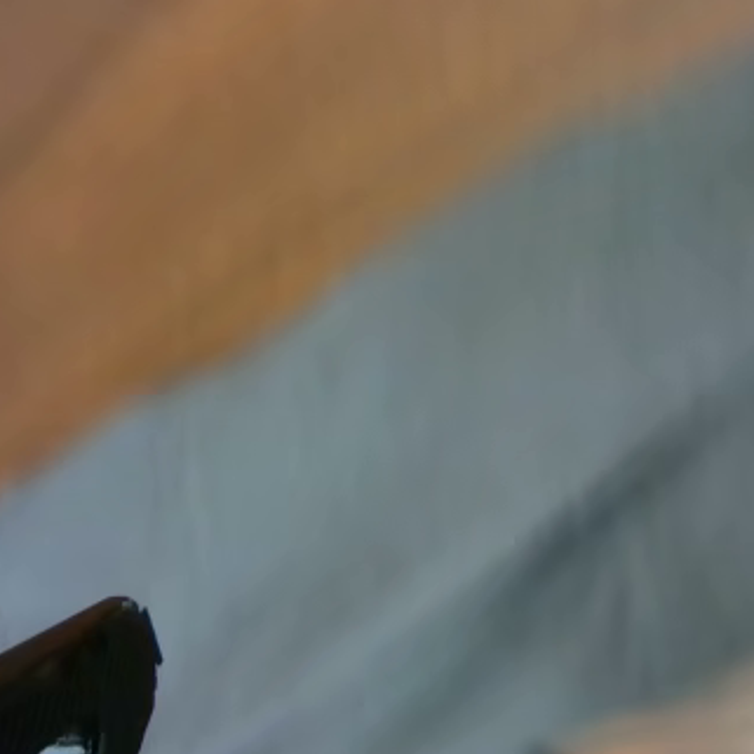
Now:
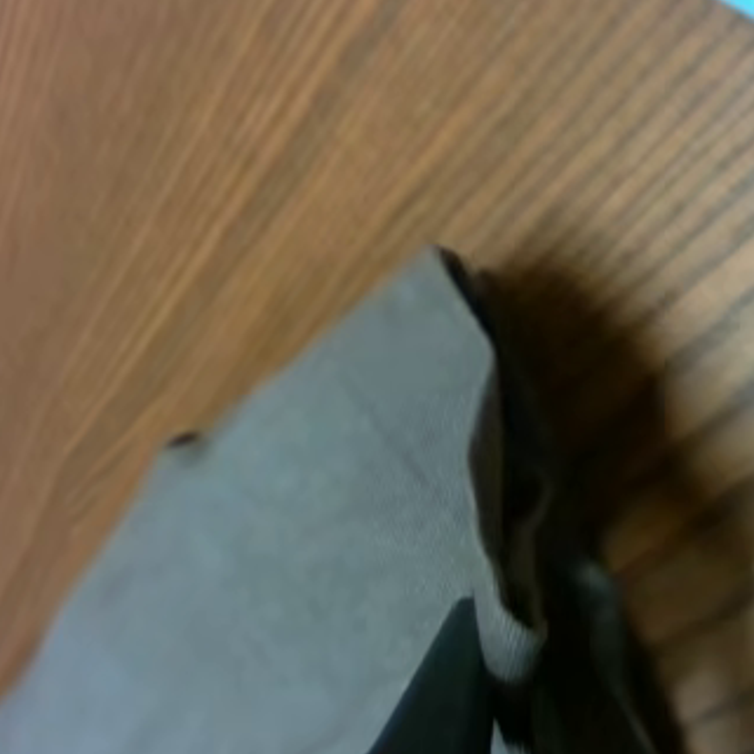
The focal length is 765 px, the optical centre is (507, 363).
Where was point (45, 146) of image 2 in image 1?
out of view
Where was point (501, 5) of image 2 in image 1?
out of view
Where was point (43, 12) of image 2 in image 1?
out of view
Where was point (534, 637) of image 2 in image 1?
on the gripper
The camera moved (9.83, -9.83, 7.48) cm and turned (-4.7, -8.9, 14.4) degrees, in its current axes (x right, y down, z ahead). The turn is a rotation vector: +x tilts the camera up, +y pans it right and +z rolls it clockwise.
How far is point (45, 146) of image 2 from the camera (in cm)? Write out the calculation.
Same point in image 1: out of view, so can't triangulate
Depth ≈ 24.1 cm
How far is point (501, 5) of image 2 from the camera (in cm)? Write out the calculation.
Same point in image 1: out of view, so can't triangulate
Depth ≈ 12.6 cm
